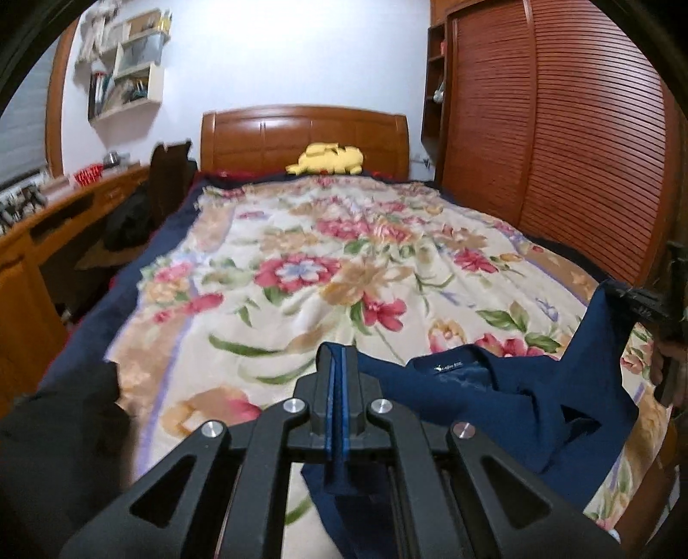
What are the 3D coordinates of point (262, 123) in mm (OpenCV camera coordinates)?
(-530, -1082, 1465)

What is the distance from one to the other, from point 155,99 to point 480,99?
203.4cm

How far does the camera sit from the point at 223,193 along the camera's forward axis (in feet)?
4.020

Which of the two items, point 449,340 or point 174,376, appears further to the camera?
point 449,340

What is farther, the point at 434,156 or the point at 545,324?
the point at 434,156

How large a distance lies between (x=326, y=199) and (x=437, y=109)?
1284 mm

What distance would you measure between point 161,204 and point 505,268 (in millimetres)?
1361

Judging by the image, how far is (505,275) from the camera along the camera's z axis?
0.636 m

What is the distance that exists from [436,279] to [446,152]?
1.324 m

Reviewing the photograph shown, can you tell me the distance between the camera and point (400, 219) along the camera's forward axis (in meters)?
0.996

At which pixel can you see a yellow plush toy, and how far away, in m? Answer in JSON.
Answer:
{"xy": [326, 158], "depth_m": 1.479}

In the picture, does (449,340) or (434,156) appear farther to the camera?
(434,156)

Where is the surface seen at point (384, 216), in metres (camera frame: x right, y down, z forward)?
(0.171, -0.277, 1.014)

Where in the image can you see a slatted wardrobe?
(580, 128)

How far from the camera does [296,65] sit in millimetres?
1344

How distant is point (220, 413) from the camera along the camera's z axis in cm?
28.6

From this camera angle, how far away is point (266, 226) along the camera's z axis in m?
0.880

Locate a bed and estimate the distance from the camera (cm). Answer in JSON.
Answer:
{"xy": [300, 267], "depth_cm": 63.5}

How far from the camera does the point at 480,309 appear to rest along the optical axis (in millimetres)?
521

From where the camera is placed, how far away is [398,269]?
62.7 cm
